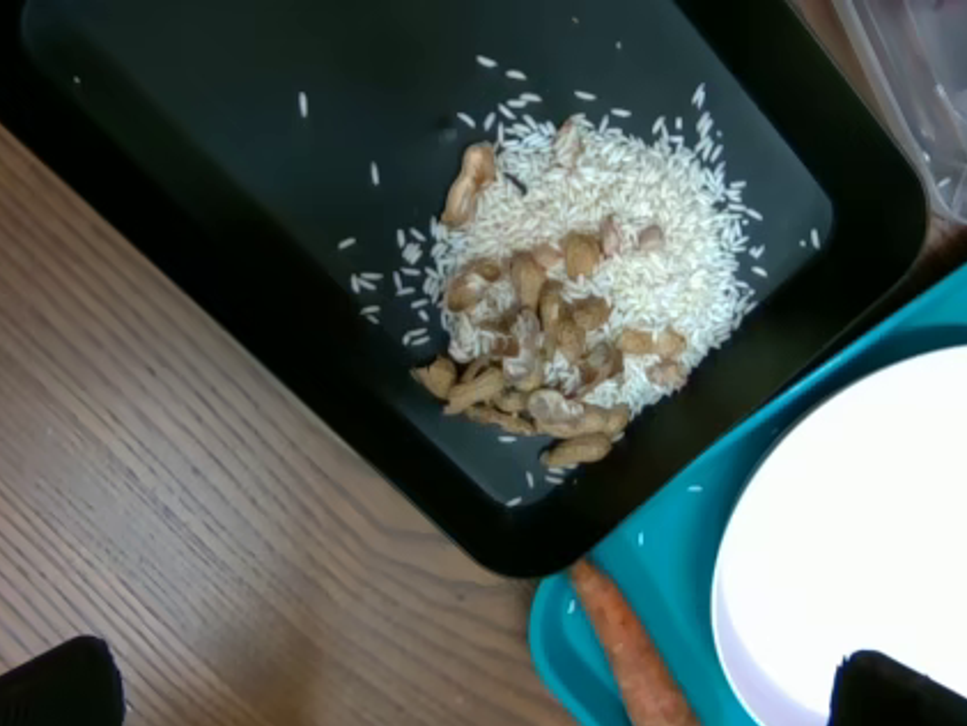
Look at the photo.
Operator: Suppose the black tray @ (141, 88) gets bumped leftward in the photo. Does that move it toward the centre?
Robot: no
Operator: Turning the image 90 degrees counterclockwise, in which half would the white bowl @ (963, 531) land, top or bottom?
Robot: top
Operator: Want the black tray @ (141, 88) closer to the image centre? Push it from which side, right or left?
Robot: left
